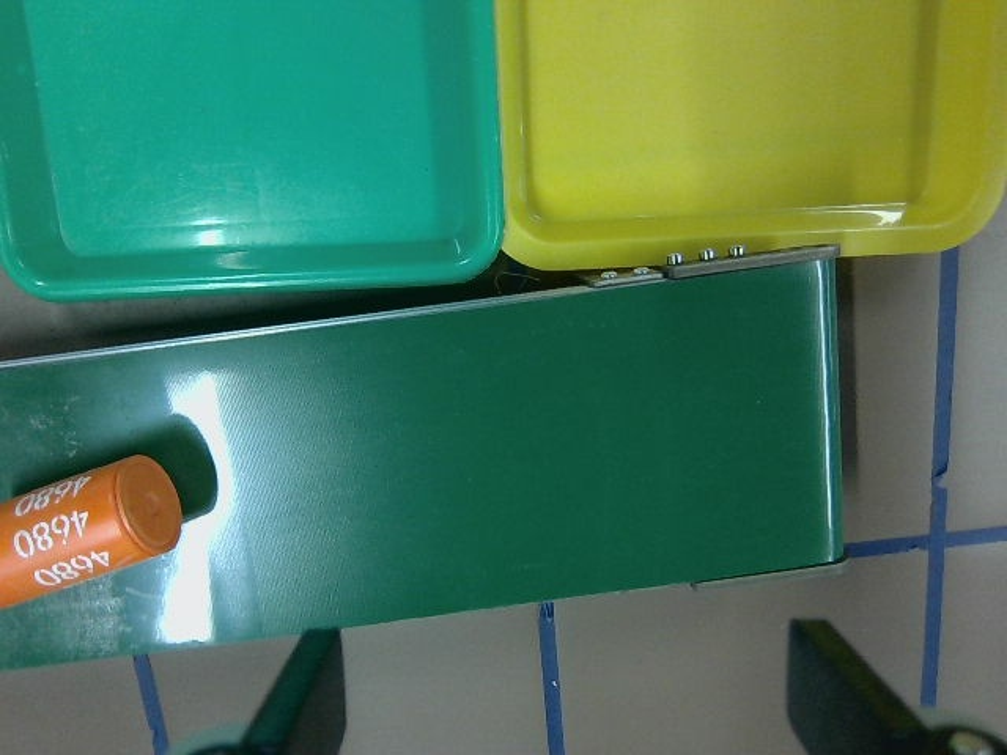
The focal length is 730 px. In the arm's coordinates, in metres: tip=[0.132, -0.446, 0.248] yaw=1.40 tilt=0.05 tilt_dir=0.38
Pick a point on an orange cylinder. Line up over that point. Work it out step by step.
Orange cylinder: at (96, 522)
Going straight down, the gripper lands at: (521, 438)
Gap right in the picture ~ -0.185 m
Gap up in the picture ~ -0.026 m
Picture right, in the arm's axes = (cos(yaw), sin(yaw)) = (cos(1.40), sin(1.40)) = (0.170, 0.985)
Picture up, in the arm's axes = (-sin(yaw), cos(yaw)) = (-0.985, 0.170)
Move = gap right * picture right + gap up * picture up = -0.185 * (0.170, 0.985) + (-0.026) * (-0.985, 0.170) = (-0.006, -0.187) m
Target = tip + move = (0.132, -0.446) + (-0.006, -0.187) = (0.126, -0.633) m
Distance to move = sqrt((-0.006)**2 + (-0.187)**2) = 0.187 m
Lined up to begin with (within 0.02 m)? 0.187 >= 0.02, so no
